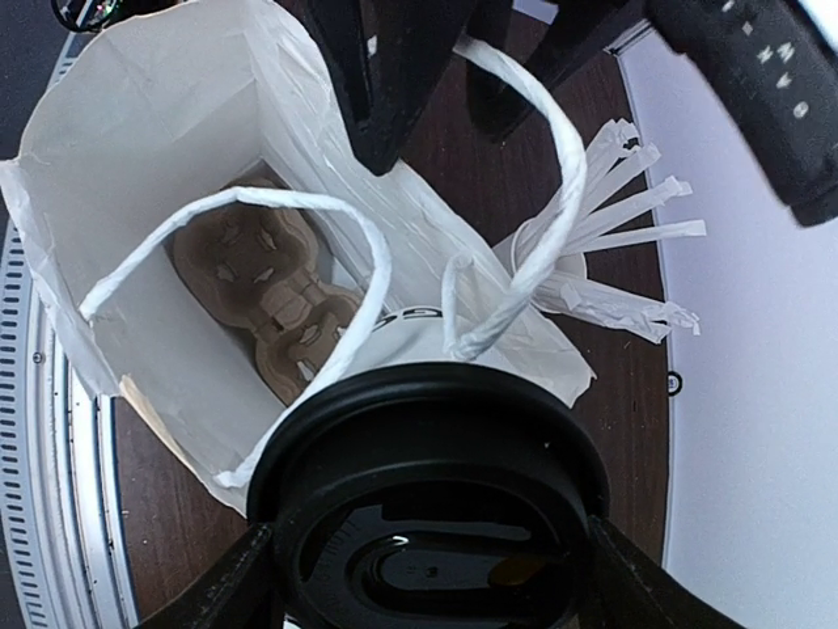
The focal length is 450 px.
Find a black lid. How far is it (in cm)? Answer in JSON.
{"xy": [426, 511], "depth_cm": 7.8}
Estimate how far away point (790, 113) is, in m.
0.051
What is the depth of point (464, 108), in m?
0.509
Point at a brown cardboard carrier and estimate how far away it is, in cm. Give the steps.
Position in the image: (269, 295)
Opposite edges: (223, 326), (318, 248)
Size in the image = sqrt((318 - 223)^2 + (326 - 248)^2) = 123 px
True size ≈ 11.2 cm
Depth = focal length * true size / size in the image = 450 * 11.2 / 123 = 41.0 cm
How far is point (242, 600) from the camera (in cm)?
6.8
